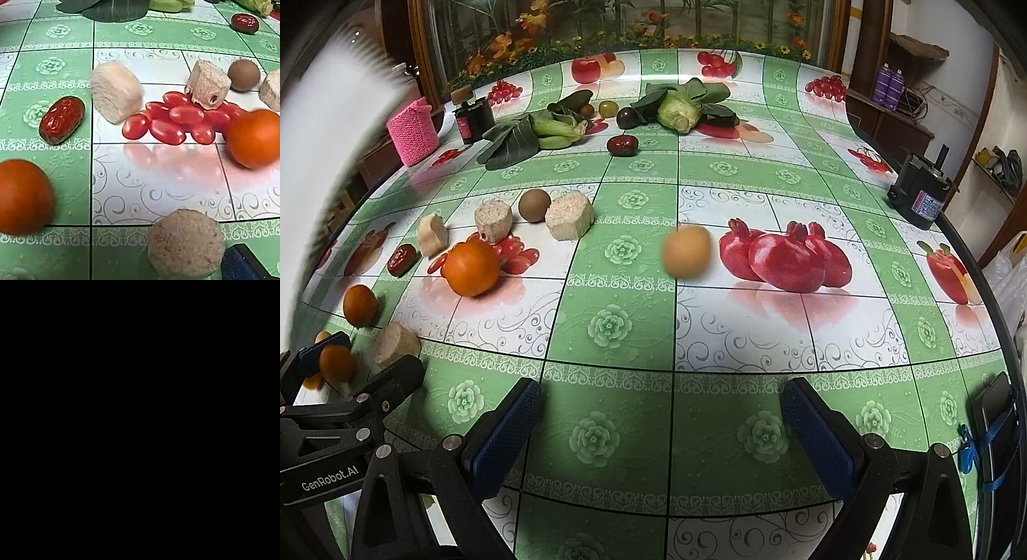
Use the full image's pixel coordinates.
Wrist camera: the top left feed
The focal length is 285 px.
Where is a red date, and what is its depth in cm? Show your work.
Location: (62, 119)
Opposite edges: (44, 141), (79, 98)
Size in the image = √((79 - 44)² + (141 - 98)²) = 55 px
Real size ≈ 2.9 cm
Distance = focal length · real size / size in the image = 285 · 2.9 / 55 = 15.0 cm
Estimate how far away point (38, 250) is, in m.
0.116
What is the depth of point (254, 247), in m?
0.114
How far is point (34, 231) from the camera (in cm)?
11.4
